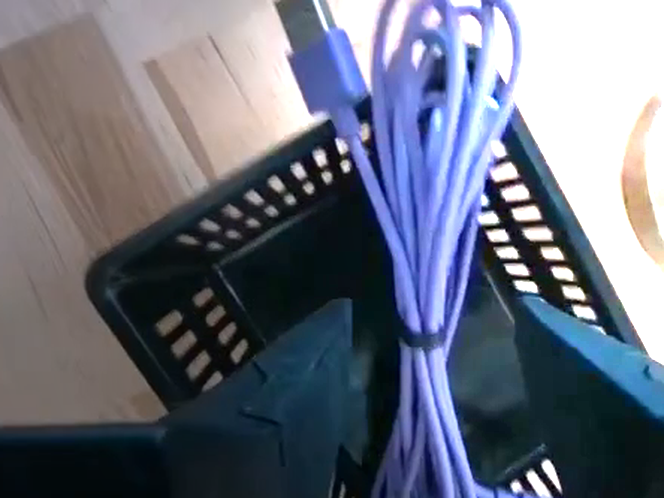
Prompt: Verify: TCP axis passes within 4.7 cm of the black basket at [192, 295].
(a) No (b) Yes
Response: a

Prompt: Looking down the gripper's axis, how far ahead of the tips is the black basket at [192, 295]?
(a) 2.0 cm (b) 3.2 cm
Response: b

